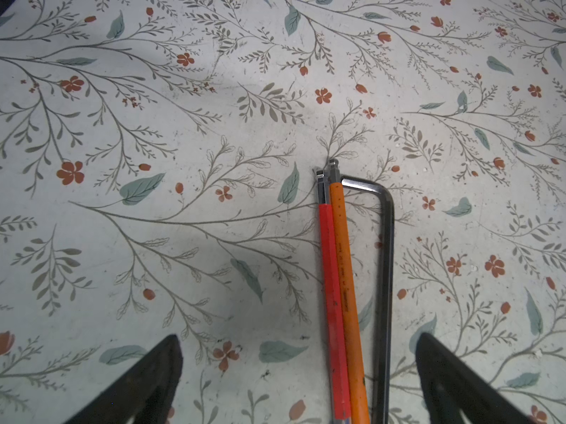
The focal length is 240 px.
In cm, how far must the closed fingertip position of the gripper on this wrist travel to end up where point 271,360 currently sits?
7.5

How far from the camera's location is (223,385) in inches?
5.93

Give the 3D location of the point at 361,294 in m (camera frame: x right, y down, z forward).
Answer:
(0.057, 0.057, 0.171)

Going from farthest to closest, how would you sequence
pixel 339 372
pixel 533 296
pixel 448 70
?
pixel 448 70 > pixel 533 296 > pixel 339 372

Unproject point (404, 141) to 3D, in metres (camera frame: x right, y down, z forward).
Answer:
(0.112, -0.060, 0.211)

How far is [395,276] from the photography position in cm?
17.6

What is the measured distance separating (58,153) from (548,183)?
1.366 feet

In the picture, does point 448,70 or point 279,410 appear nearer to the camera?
point 279,410

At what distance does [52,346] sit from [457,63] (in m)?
0.41

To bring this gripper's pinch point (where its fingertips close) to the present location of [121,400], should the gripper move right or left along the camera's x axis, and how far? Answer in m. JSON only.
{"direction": "left", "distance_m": 0.049}

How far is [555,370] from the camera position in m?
0.16

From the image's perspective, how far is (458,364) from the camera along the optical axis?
72 millimetres

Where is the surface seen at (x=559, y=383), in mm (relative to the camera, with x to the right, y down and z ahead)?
(199, 115, 158)

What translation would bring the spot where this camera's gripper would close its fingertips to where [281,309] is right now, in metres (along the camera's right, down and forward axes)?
(-0.006, 0.012, 0.072)

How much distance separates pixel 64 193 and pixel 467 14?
43.7 centimetres

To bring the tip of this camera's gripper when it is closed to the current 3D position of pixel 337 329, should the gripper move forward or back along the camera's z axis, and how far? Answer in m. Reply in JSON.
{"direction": "forward", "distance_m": 0.060}

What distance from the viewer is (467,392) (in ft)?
0.21

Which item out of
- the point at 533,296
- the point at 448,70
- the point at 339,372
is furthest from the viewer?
the point at 448,70

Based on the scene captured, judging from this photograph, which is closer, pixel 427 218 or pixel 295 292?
pixel 295 292

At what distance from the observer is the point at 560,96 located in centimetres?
24.0

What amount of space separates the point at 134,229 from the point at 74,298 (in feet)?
0.17

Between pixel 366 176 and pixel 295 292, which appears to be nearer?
pixel 295 292

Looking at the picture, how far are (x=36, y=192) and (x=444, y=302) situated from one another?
30.4 cm

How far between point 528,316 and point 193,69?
13.20 inches

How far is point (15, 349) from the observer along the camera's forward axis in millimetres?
152

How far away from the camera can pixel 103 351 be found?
6.03 inches

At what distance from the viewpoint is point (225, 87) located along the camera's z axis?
0.709ft
